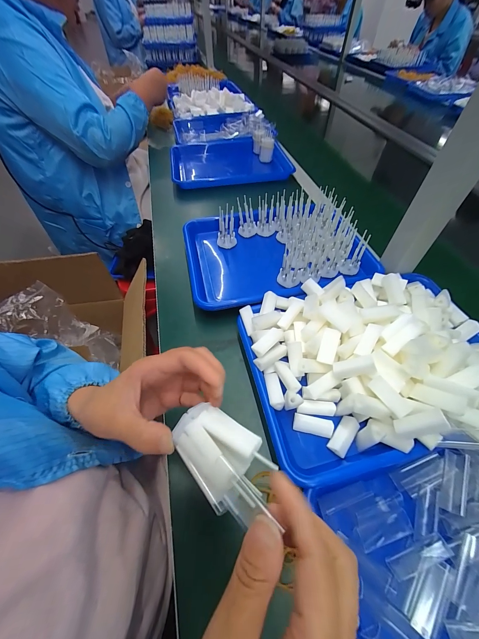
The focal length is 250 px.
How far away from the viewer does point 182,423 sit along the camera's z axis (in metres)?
0.179

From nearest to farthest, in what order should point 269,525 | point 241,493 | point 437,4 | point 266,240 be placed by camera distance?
1. point 269,525
2. point 241,493
3. point 266,240
4. point 437,4

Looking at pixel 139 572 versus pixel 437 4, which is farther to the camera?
pixel 437 4

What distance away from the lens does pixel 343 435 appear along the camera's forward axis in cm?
28.3

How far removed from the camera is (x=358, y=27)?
6.123 ft

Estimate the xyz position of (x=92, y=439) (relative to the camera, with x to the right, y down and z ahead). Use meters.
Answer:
(-0.148, 0.122, 0.251)

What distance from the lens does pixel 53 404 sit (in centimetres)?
24.7

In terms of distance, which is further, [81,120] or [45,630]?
[81,120]

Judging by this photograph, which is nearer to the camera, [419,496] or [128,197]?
[419,496]

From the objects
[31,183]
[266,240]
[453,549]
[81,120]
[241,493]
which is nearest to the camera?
[241,493]

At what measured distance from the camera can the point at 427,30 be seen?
65.03 inches

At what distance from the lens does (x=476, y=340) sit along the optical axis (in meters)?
0.348

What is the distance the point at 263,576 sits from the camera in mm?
113

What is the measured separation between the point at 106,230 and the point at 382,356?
103.7 centimetres

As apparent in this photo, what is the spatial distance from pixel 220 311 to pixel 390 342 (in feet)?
0.784

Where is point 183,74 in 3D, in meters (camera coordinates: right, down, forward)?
(-0.263, -1.161, 1.235)

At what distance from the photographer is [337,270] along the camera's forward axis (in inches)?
17.75

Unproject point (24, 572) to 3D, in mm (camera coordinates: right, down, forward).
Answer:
(-142, 167, 161)

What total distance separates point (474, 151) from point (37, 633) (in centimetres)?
59.0

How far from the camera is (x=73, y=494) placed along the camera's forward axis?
8.28 inches

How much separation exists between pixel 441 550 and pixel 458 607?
0.035 m

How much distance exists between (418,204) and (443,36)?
7.054ft

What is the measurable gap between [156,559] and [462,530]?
332mm
